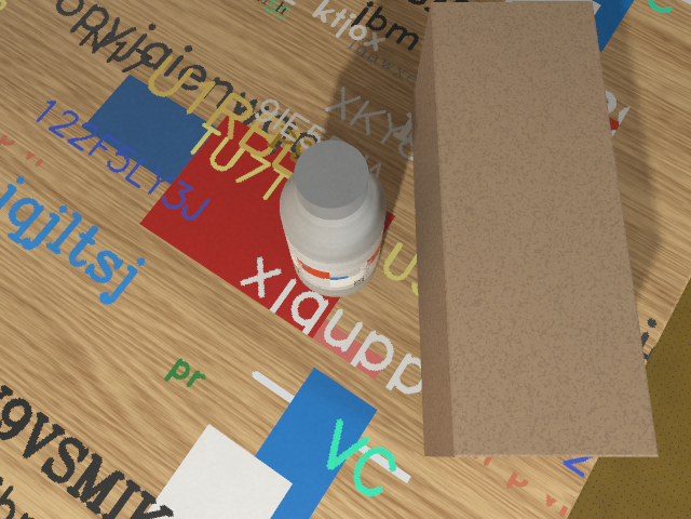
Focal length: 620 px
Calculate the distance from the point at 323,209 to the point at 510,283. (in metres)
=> About 0.080 meters
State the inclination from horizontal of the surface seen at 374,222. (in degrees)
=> About 62 degrees
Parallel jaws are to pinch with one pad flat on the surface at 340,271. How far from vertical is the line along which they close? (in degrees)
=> About 90 degrees
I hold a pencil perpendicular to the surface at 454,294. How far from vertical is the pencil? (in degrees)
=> About 1 degree
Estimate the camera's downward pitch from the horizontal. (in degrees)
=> About 73 degrees
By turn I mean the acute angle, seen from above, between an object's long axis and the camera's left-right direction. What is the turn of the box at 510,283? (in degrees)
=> About 90 degrees
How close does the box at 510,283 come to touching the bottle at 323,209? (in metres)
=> About 0.021 meters
